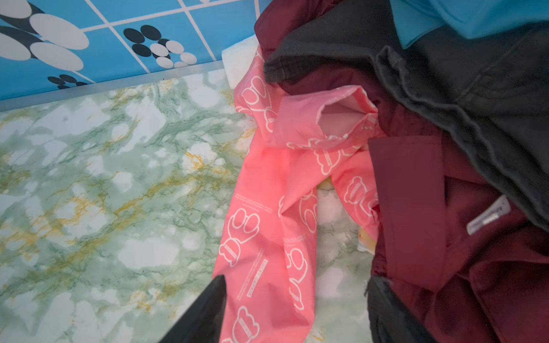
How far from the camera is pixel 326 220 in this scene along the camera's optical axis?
0.904 feet

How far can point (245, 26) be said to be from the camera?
0.32 meters

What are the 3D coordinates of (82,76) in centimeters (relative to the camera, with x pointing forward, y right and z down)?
(39.8, -32.3, -15.3)

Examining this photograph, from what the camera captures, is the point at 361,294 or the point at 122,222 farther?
the point at 122,222

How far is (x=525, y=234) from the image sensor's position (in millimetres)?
144

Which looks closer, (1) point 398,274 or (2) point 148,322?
(1) point 398,274

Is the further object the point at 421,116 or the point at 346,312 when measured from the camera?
the point at 346,312

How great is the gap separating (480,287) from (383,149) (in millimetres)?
125

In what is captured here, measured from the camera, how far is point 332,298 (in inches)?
10.17

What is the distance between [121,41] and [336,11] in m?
0.31

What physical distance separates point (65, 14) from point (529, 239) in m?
0.53

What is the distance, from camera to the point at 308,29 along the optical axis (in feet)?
0.73

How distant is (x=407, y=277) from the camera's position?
173 mm

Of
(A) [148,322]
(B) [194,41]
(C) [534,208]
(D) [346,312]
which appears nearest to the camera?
(C) [534,208]

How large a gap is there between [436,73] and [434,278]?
157mm

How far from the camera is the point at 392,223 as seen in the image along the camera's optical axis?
0.16 metres

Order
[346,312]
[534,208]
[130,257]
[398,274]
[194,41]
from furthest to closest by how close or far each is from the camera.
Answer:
1. [194,41]
2. [130,257]
3. [346,312]
4. [398,274]
5. [534,208]

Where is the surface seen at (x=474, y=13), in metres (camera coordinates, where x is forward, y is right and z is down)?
(0.131, 0.136, -0.101)

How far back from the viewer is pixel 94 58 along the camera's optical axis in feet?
1.19

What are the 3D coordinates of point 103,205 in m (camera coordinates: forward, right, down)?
(0.339, -0.242, 0.045)

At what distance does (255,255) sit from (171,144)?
0.20m

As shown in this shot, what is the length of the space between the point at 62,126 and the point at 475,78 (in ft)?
1.76

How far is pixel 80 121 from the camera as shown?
0.37 metres
